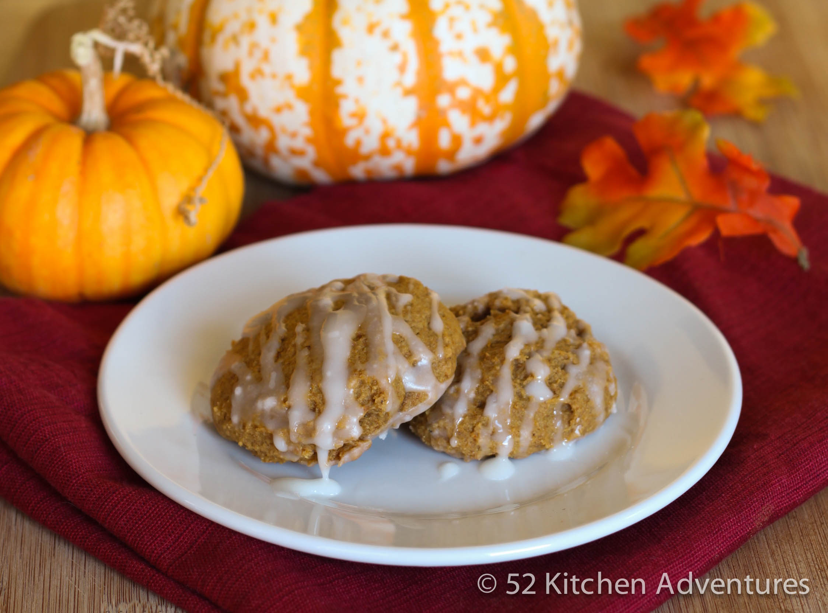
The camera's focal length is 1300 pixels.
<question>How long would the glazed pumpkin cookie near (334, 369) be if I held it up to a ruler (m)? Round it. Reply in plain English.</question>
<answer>It measures roughly 0.07 m.</answer>
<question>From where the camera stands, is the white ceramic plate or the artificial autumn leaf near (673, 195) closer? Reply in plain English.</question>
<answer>the white ceramic plate</answer>
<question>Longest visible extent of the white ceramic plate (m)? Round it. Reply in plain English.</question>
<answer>Approximately 0.18 m.</answer>
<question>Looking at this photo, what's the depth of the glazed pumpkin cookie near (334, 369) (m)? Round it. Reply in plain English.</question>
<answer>0.35 m, roughly.</answer>
